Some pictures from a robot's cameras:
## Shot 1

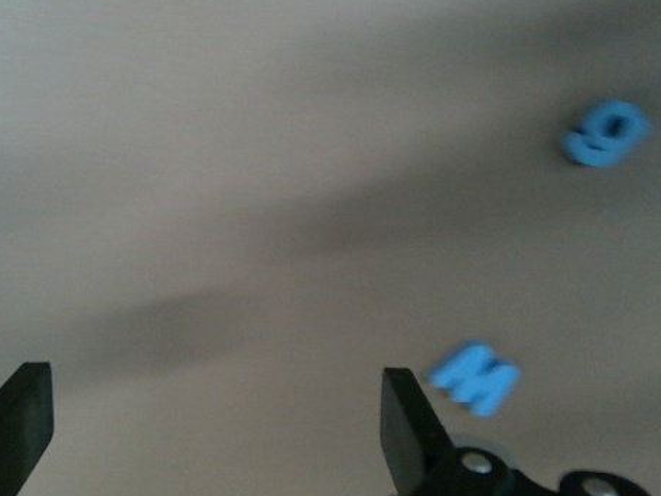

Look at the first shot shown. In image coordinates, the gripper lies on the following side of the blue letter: left.
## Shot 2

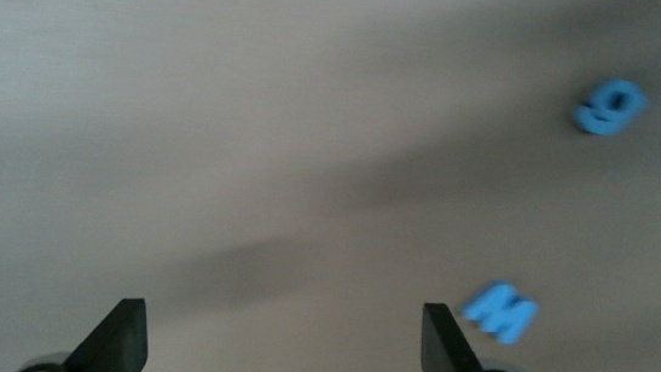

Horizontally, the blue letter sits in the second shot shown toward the right.
